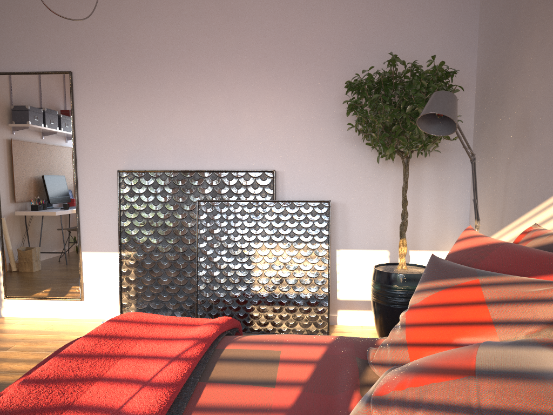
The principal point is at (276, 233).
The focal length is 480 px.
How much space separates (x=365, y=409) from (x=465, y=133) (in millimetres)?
3072

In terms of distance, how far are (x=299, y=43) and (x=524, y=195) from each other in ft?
6.43

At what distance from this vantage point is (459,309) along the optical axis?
1.54 meters

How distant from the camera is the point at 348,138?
12.1ft

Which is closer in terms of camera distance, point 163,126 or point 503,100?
point 503,100

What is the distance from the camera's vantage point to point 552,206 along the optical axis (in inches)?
94.5

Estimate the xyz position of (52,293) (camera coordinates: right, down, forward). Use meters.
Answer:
(-1.88, 0.50, 4.01)

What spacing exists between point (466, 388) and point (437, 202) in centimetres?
293

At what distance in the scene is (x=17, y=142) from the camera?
3884 millimetres

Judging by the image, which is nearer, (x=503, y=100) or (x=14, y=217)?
(x=503, y=100)

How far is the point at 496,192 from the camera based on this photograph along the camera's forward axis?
3.14 metres

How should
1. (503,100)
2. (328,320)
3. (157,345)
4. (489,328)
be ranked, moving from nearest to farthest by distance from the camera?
1. (489,328)
2. (157,345)
3. (503,100)
4. (328,320)

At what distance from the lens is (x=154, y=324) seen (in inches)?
78.6

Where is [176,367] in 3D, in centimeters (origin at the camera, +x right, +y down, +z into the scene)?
(-30, 40, 143)

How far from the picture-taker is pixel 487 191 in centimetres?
331

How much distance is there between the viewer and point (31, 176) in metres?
3.91

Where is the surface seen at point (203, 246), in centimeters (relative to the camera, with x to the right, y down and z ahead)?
(-56, 9, 367)

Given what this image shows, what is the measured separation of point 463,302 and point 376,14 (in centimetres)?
274

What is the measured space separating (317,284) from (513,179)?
1506 mm

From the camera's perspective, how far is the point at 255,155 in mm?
3759

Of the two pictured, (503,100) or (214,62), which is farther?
(214,62)

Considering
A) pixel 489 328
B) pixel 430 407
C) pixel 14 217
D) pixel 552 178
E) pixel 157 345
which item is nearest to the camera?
pixel 430 407

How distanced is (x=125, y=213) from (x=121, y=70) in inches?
44.2
